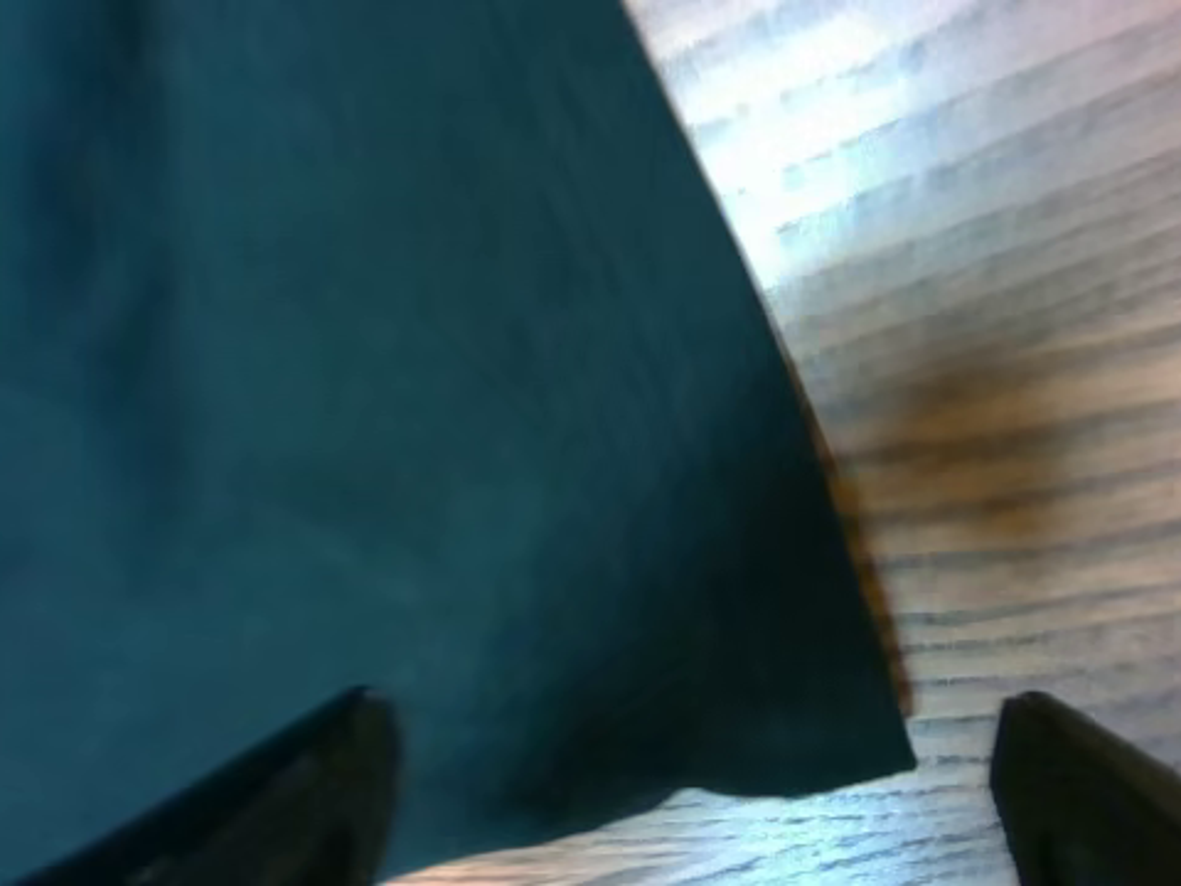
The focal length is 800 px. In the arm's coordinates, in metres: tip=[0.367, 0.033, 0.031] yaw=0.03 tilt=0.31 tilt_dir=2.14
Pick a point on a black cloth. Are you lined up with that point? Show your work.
Black cloth: at (360, 422)
Spot straight below the gripper: (731, 612)
Offset right in the picture: about -0.065 m
Offset up in the picture: about 0.030 m
Picture right, in the arm's axes = (cos(yaw), sin(yaw)) = (cos(0.03), sin(0.03)) = (1.000, 0.030)
Picture up, in the arm's axes = (-sin(yaw), cos(yaw)) = (-0.030, 1.000)
Move = offset right * picture right + offset up * picture up = -0.065 * (1.000, 0.030) + 0.030 * (-0.030, 1.000) = (-0.066, 0.028) m
Goal = tip + move = (0.367, 0.033) + (-0.066, 0.028) = (0.301, 0.061) m
Length of the move = sqrt((-0.066)^2 + 0.028^2) = 0.072 m
Lined up (within 0.02 m)? 0.072 >= 0.02, so no
